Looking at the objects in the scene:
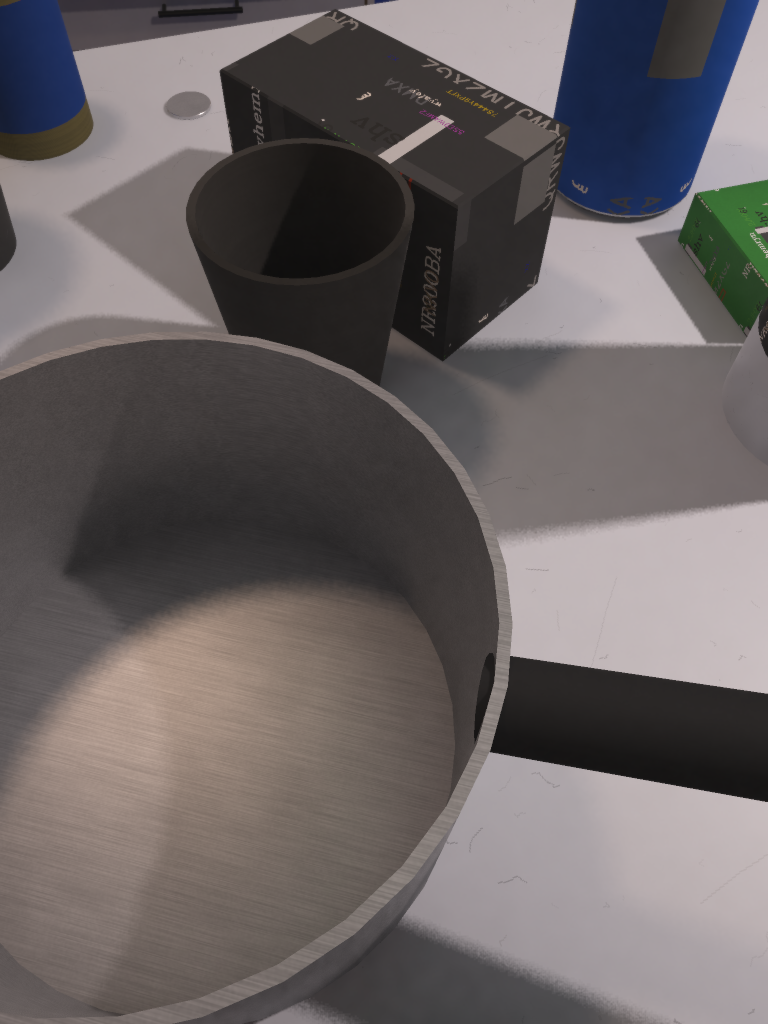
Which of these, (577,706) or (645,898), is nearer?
(577,706)

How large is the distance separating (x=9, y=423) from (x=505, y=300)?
218mm

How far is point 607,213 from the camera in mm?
408

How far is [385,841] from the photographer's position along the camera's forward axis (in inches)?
9.87

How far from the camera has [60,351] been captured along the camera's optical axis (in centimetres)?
23.3

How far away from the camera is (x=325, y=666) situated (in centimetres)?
28.0

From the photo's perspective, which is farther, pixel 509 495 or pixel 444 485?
pixel 509 495

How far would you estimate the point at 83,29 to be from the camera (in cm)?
157.3

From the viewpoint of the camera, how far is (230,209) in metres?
0.301

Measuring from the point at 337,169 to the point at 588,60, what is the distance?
13.9 centimetres

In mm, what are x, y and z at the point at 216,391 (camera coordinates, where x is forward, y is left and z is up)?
(254, 51, 36)

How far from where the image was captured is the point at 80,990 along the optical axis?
229 mm

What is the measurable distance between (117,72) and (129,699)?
37.9cm

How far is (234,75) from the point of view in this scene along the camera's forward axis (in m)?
0.337

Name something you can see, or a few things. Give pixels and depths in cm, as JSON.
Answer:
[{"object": "box", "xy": [441, 149], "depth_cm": 31.2}, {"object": "cup", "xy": [306, 235], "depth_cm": 32.5}]

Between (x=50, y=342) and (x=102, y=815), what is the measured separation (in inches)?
8.17

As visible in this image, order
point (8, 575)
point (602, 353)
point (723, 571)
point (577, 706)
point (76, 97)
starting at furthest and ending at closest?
1. point (76, 97)
2. point (602, 353)
3. point (723, 571)
4. point (8, 575)
5. point (577, 706)

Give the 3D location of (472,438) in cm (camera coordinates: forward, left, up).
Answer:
(33.8, -3.6, 3.0)
